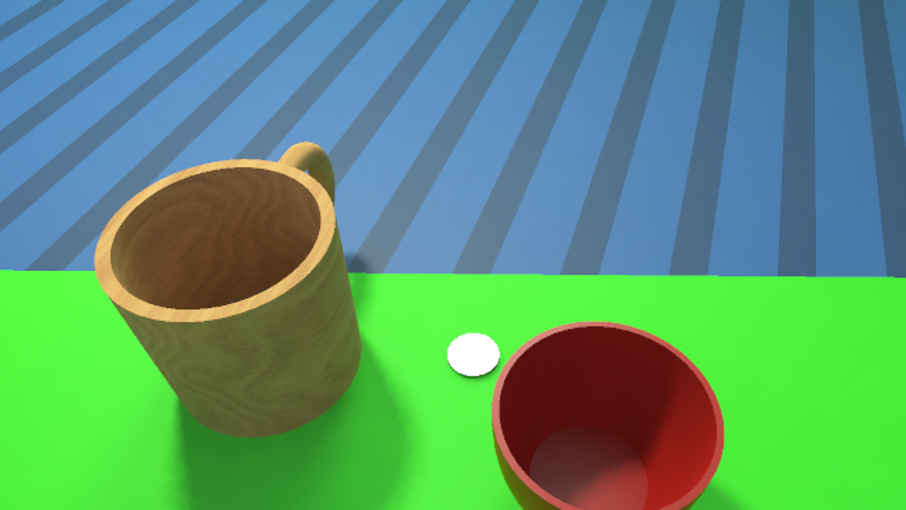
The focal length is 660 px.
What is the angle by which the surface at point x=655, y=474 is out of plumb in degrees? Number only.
29
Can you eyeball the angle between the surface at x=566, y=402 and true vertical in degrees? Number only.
24
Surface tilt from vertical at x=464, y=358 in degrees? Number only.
90
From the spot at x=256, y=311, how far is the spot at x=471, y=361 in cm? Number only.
9.2
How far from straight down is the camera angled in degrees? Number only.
44
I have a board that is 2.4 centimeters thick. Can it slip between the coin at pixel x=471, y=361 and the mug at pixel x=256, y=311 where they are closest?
yep
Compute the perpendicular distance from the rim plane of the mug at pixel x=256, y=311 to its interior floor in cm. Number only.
6.1
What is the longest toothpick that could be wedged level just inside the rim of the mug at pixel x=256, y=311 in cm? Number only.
6.4
